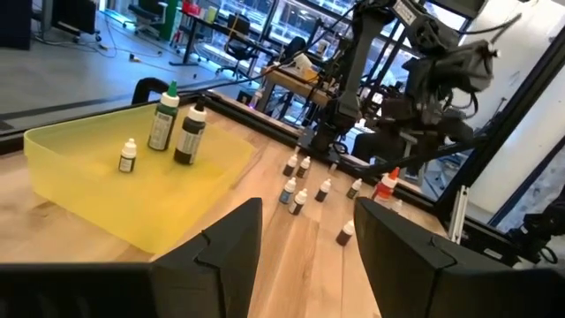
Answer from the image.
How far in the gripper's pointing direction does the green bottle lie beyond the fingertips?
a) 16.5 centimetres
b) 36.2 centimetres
b
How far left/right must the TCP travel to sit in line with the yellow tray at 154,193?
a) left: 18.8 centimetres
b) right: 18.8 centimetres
a
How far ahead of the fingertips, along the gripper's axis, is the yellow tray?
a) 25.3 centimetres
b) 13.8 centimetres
a
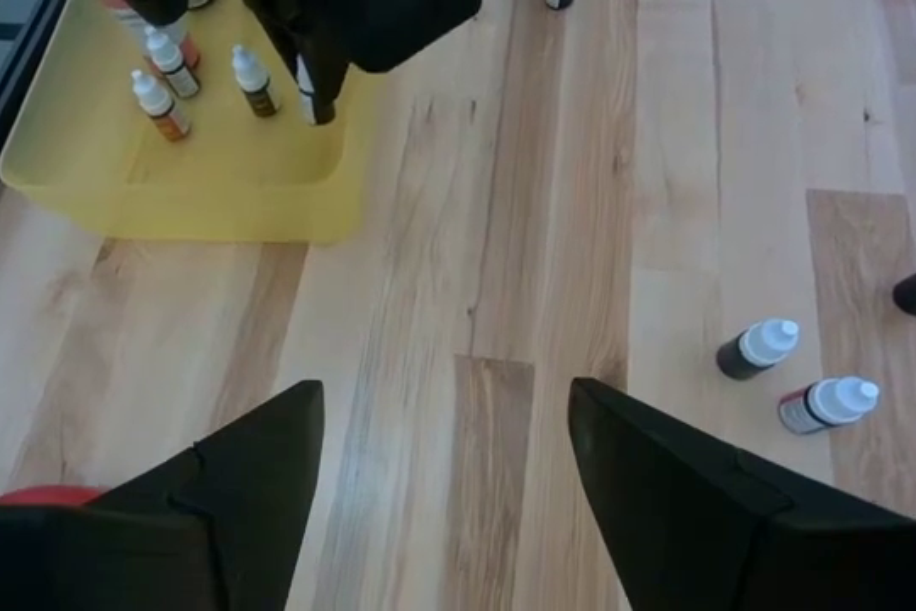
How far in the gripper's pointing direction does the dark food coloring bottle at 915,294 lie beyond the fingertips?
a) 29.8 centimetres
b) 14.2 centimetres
b
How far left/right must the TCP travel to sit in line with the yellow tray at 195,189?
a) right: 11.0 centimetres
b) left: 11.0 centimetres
b
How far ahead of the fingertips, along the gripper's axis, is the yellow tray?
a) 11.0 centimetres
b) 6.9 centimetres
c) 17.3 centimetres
c
